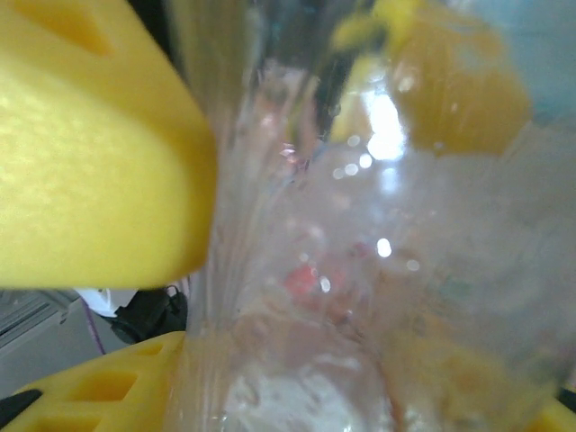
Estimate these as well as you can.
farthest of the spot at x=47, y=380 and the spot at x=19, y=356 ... spot at x=19, y=356
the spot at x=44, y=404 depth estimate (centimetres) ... 5.9
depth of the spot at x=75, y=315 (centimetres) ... 79.5
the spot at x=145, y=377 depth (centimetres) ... 6.9
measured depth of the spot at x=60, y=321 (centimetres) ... 78.6
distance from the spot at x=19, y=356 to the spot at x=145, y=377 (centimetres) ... 89.7
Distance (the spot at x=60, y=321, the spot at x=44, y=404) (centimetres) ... 88.5
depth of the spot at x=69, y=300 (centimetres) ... 83.1
